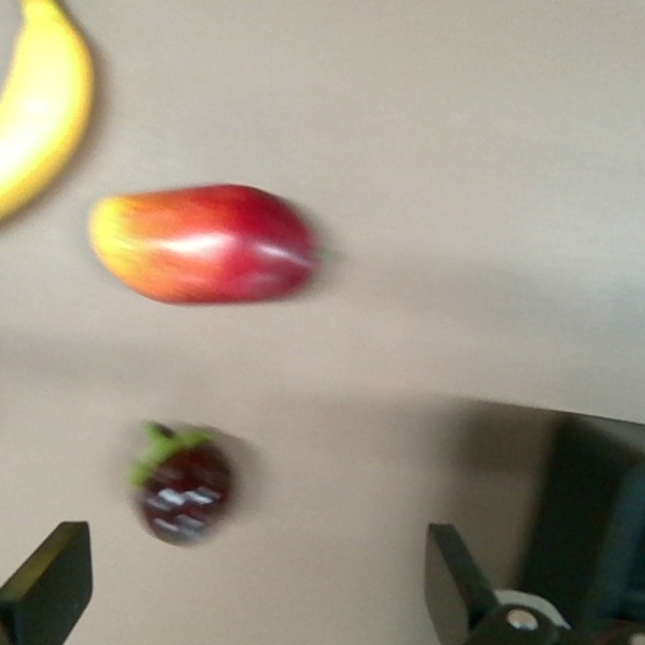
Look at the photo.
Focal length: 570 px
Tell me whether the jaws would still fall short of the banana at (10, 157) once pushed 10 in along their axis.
No.

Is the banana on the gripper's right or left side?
Left.

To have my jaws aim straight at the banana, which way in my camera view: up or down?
Up.

